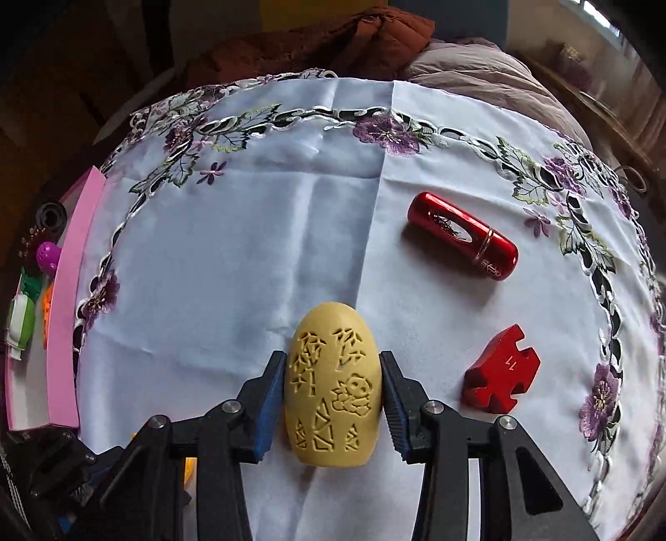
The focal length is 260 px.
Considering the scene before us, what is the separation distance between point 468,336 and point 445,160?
14.2 centimetres

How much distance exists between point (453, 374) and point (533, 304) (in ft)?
0.253

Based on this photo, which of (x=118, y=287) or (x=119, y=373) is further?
(x=118, y=287)

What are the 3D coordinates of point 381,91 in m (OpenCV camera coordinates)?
(0.056, -0.225, 0.219)

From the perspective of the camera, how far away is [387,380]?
96mm

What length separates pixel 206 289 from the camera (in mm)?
141

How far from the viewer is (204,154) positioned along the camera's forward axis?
0.192m

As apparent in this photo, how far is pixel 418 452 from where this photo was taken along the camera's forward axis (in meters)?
0.064

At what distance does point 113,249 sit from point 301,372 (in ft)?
0.663

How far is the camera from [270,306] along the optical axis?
13.6cm

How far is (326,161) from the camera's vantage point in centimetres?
17.6

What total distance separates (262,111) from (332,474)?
31.1 centimetres

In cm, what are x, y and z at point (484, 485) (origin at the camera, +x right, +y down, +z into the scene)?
(4.9, 6.3, 5.3)

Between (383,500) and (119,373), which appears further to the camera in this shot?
(119,373)

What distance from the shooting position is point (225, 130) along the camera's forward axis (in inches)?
8.13

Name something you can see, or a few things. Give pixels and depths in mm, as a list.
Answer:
- white tablecloth (233, 266): 146 mm
- red tube (462, 235): 130 mm

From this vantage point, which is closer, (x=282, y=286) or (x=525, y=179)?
(x=282, y=286)

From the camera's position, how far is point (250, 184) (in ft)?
0.563
